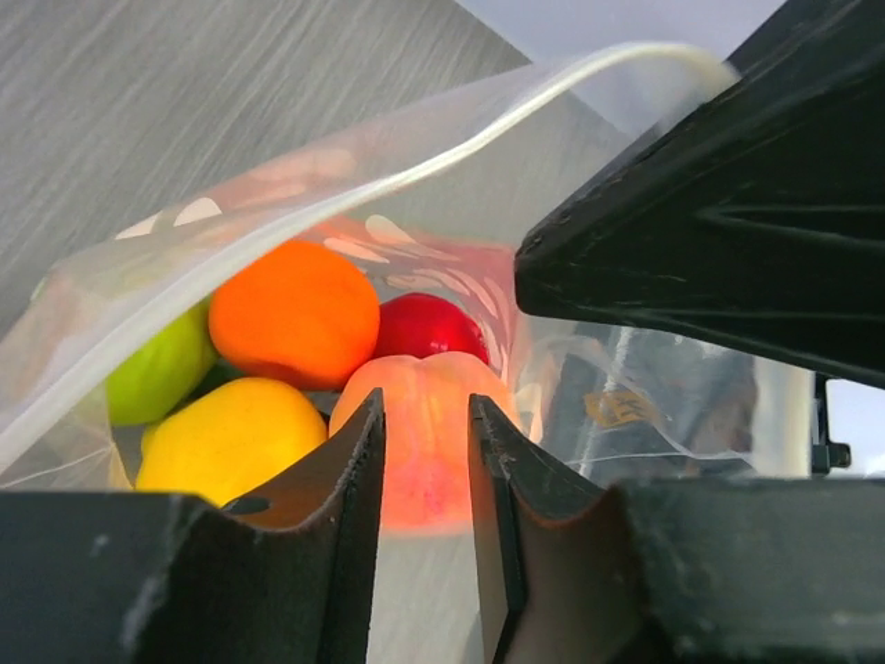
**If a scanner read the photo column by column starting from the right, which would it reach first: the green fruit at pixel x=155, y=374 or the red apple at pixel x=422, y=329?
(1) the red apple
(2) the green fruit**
(1)

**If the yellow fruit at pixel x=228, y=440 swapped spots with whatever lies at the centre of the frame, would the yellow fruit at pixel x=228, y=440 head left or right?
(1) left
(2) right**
(2)

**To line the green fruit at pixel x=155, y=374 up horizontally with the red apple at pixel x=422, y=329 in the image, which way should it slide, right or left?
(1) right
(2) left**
(1)

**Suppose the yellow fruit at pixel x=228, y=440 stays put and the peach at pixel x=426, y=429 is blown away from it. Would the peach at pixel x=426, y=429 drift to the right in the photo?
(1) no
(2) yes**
(2)

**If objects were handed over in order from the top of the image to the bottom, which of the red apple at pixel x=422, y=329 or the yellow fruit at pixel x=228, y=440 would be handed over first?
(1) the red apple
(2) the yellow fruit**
(1)

